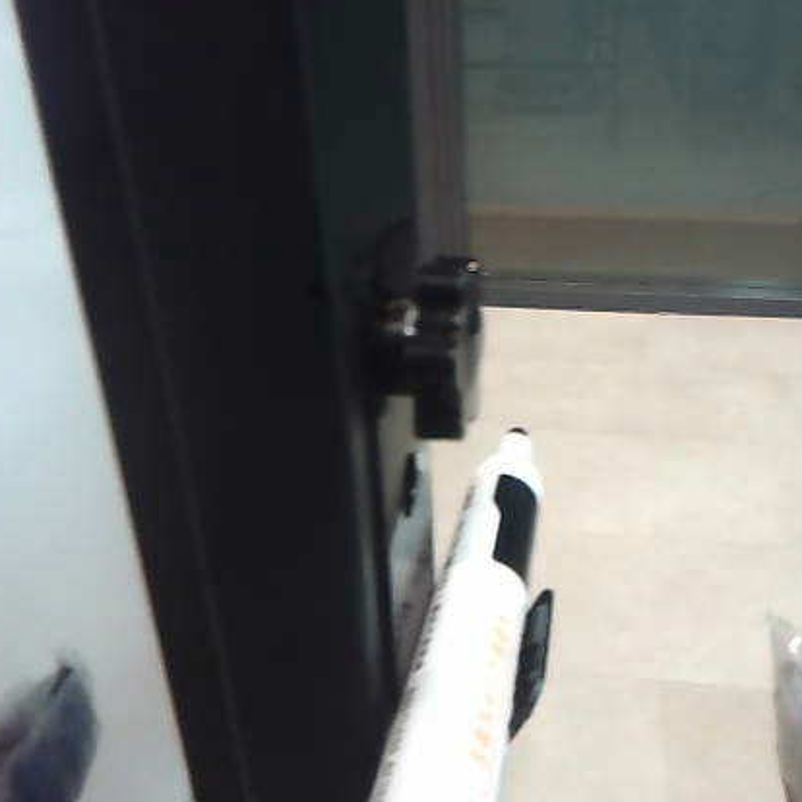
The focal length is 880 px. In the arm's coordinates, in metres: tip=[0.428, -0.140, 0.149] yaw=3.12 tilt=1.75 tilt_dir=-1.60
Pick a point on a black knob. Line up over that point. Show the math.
Black knob: at (432, 328)
Spot straight below the gripper: (431, 792)
Offset right in the image ~ 0.000 m
Offset up in the image ~ 0.020 m
Image right, in the arm's axes = (cos(yaw), sin(yaw)) = (cos(3.12), sin(3.12)) = (-1.000, 0.022)
Image up, in the arm's axes = (-sin(yaw), cos(yaw)) = (-0.022, -1.000)
Move = offset right * image right + offset up * image up = 0.000 * (-1.000, 0.022) + 0.020 * (-0.022, -1.000) = (0.000, -0.020) m
Goal = tip + move = (0.428, -0.140) + (0.000, -0.020) = (0.428, -0.160) m
Length of the move = sqrt(0.000**2 + (-0.020)**2) = 0.02000 m
Lined up before moving (within 0.02 m)? 0.02000 >= 0.02, so no
